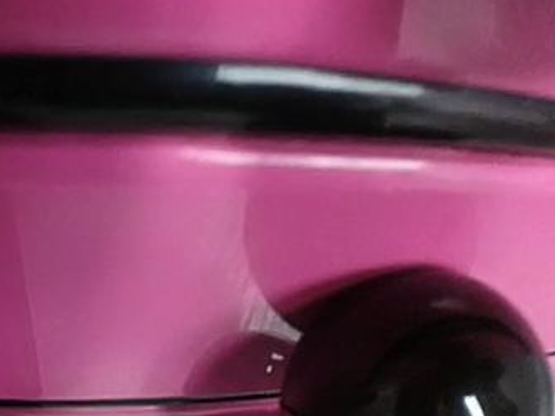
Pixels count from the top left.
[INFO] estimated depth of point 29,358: 59 millimetres.
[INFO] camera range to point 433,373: 49 millimetres.
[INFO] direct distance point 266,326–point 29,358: 27 millimetres.
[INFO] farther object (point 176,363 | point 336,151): Point 176,363.
